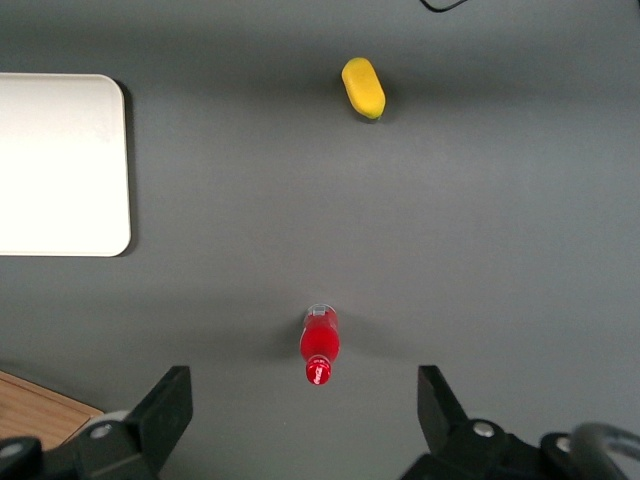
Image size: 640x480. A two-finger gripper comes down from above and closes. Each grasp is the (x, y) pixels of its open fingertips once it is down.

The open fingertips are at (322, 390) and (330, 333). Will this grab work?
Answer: Yes

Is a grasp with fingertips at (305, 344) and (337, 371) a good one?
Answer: Yes

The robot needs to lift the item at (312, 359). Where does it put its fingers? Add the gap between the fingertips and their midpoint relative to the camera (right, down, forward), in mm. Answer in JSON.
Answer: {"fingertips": [[298, 361], [339, 361]], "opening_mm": 50, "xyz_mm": [-7, 146, 463]}

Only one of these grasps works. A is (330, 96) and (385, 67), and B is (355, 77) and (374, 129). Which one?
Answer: A

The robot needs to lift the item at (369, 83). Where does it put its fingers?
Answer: [[342, 102], [382, 81]]

